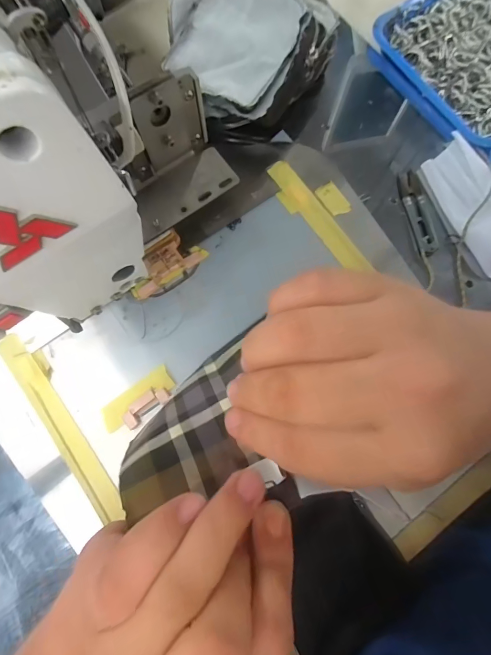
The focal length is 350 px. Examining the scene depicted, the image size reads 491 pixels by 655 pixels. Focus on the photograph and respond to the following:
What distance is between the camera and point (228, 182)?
0.35 m

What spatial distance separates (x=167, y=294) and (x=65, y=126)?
0.24 meters

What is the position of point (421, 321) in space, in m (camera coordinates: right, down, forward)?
(0.065, -0.003, 0.129)

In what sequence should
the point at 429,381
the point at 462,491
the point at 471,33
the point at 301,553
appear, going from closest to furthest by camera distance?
the point at 429,381
the point at 301,553
the point at 462,491
the point at 471,33

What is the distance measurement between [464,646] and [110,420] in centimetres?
31.4

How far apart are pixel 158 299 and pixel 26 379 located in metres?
0.15

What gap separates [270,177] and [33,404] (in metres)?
0.34

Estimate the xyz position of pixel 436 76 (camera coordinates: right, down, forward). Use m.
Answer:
(0.236, -0.310, 0.424)

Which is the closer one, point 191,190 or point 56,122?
point 56,122

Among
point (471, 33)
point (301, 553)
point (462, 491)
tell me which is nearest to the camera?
point (301, 553)

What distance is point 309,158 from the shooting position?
0.40m

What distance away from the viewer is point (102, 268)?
0.23 metres

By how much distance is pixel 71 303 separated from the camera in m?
0.25

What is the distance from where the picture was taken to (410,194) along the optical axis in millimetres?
388

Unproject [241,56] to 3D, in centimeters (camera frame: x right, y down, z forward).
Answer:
(-0.4, -28.2, 35.7)

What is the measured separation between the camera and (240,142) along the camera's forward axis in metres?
0.42

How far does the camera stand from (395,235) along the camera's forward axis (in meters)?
0.39

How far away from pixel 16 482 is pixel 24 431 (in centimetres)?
4.6

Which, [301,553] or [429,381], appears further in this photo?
[301,553]

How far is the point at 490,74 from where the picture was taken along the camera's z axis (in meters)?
0.41

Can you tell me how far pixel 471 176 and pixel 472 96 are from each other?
110 millimetres

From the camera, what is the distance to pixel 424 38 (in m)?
0.42

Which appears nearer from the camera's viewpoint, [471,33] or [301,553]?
[301,553]
